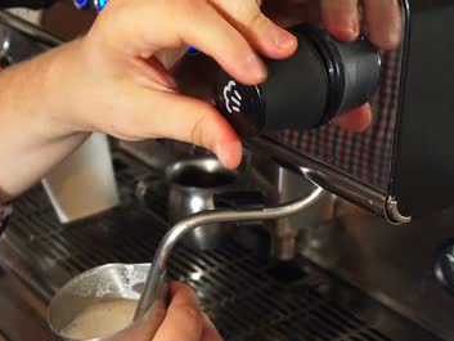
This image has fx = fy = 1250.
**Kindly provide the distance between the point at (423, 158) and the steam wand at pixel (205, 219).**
14.8 centimeters

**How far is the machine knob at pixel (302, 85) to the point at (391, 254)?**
33.3 centimeters

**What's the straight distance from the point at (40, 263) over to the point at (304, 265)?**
23.4 centimeters

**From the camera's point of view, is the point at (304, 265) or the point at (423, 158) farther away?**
the point at (304, 265)

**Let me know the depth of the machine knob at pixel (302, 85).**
70.4 centimeters

